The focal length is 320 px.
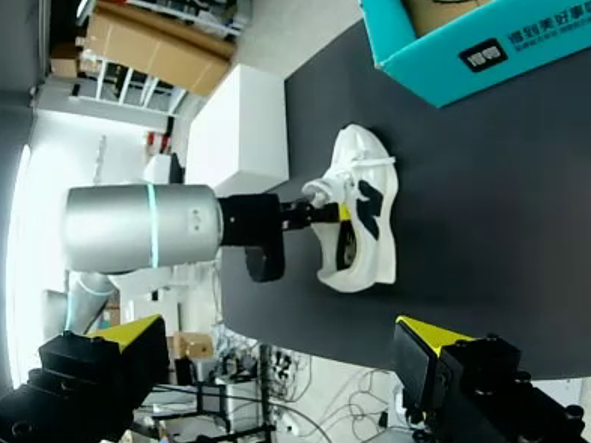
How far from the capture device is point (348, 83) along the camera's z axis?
2.049 ft

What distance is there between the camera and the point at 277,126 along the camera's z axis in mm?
774

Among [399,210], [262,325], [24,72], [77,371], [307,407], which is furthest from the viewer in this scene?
[24,72]

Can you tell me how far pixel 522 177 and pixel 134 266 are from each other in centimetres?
48.9

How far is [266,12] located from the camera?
2.69 meters

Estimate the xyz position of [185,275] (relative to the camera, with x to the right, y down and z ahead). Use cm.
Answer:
(-124.4, 62.3, 344.2)

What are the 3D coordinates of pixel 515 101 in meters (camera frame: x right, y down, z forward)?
(0.309, -0.163, 0.343)

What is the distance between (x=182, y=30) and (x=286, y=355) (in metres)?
3.33

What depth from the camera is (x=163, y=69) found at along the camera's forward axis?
3.26 metres

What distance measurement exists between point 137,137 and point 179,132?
31.41 inches

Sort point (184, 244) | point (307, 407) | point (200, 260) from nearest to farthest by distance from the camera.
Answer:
point (184, 244)
point (200, 260)
point (307, 407)

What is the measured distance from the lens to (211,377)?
86.78 inches

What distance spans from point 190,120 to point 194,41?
4.330 feet

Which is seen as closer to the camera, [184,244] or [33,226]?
[184,244]

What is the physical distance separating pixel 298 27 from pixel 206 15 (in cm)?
145.6

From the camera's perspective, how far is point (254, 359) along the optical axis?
2051 millimetres

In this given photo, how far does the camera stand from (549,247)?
302mm

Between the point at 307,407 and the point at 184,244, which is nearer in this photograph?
the point at 184,244

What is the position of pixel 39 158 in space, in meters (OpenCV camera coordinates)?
(-3.840, -0.919, 3.585)

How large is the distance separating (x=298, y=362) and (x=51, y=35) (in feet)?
17.53

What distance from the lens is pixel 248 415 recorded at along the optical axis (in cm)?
187.9

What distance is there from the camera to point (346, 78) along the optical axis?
0.63m
